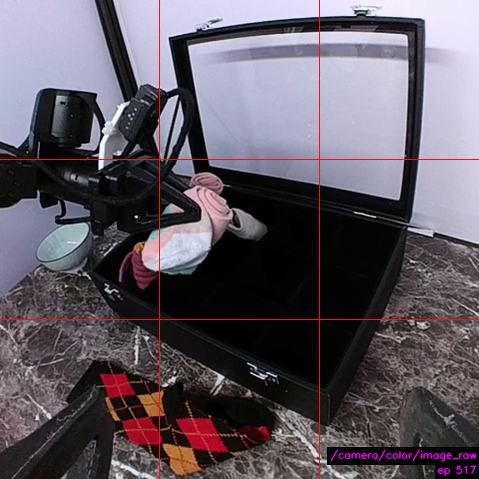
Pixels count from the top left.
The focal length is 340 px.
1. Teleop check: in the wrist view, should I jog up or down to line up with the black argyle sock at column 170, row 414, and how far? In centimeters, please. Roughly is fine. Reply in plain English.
Offset is 20 centimeters down.
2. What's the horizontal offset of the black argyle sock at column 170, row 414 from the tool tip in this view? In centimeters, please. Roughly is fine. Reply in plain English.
Around 8 centimeters left.
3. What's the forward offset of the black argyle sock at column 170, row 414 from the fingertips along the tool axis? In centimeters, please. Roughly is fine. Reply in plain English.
13 centimeters or so.
